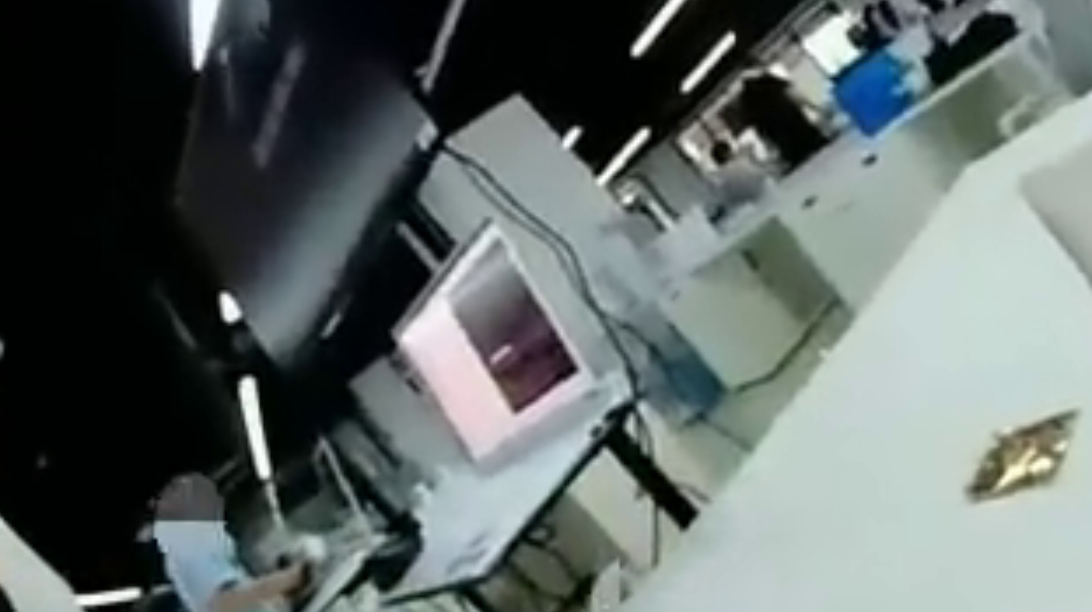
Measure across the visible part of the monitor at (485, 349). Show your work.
Physical size ≈ 22.1 cm
Endpoints: (438, 274), (534, 425)
Size in the image = √((534 - 438)² + (425 - 274)²) = 179 px
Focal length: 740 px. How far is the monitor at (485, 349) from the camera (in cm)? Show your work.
Distance = focal length × physical size / size in the image = 740 × 22.1 / 179 = 91.4 cm
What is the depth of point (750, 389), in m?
3.912
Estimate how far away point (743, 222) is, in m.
3.642
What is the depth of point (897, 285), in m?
0.859
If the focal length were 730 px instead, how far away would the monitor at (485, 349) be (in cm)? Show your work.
Distance = focal length × physical size / size in the image = 730 × 22.1 / 179 = 90.1 cm
